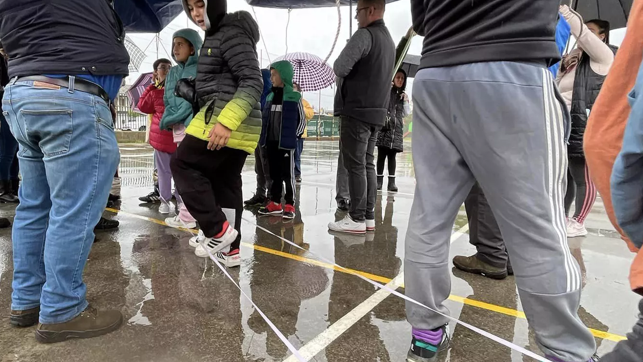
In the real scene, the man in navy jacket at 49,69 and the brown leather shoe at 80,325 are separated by 0.9 metres, point to point.
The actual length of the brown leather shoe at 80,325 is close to 0.3 metres.
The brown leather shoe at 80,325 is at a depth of 1.7 metres.
